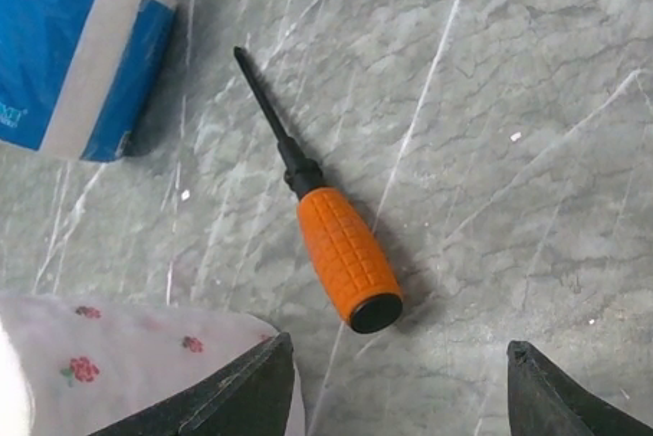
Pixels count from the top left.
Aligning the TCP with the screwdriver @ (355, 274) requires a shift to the left.
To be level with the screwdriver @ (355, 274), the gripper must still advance 0.07 meters.
